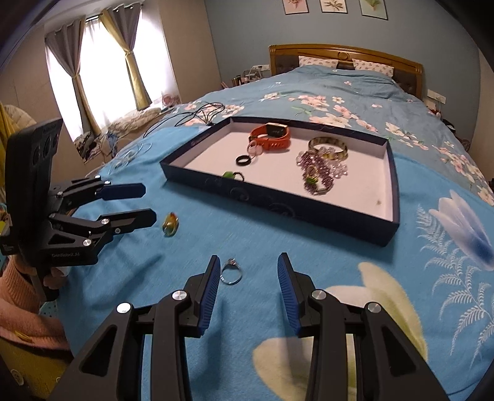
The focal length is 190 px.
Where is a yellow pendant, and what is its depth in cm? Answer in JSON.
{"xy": [170, 225], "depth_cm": 18.9}
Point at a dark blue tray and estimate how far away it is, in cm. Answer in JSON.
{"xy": [278, 207], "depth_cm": 17.9}
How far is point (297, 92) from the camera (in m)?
0.738
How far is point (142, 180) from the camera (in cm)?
28.4
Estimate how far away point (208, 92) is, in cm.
234.3
